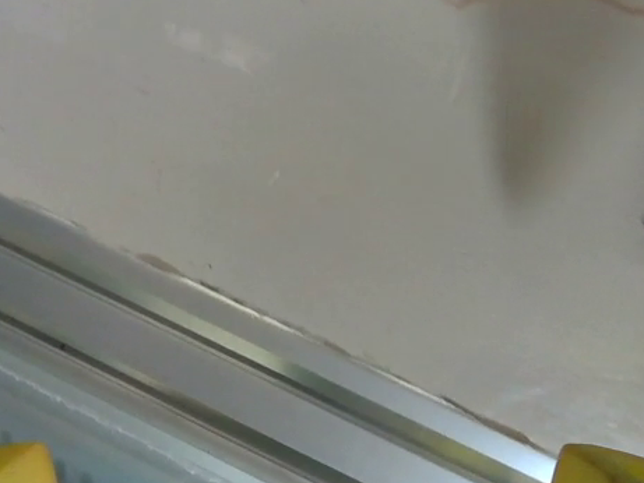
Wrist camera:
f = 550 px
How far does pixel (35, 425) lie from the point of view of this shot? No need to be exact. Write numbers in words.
Seventeen centimetres
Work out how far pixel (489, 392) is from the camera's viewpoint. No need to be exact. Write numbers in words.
Eleven centimetres
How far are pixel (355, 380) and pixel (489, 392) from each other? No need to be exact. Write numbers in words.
Three centimetres
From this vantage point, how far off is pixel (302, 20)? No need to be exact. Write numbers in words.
Eight centimetres
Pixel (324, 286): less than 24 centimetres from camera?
Yes
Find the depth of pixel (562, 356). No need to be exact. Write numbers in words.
Ten centimetres
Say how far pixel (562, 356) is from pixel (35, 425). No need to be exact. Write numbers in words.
Fifteen centimetres
